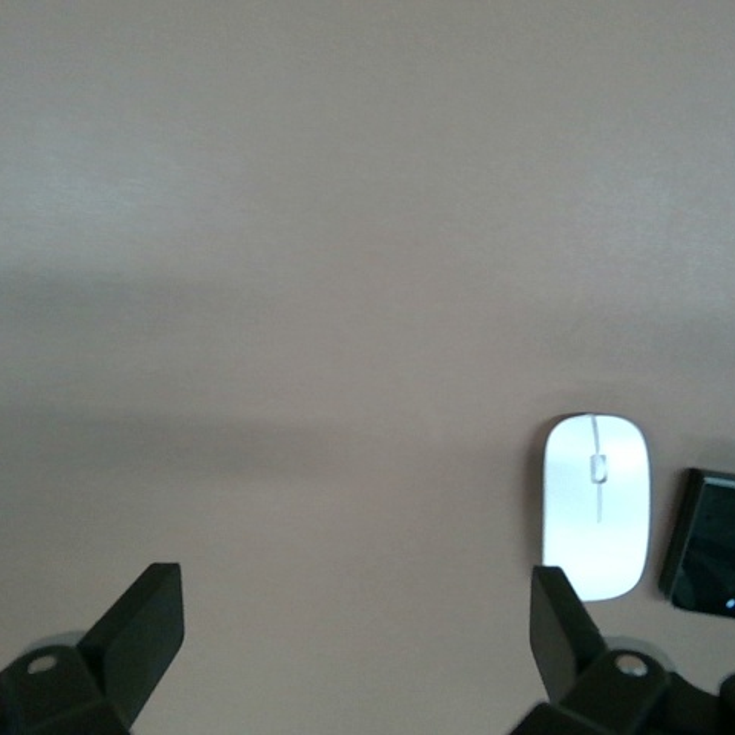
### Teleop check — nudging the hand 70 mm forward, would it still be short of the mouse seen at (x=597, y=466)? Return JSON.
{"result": true}

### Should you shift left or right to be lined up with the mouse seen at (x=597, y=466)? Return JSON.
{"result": "right"}

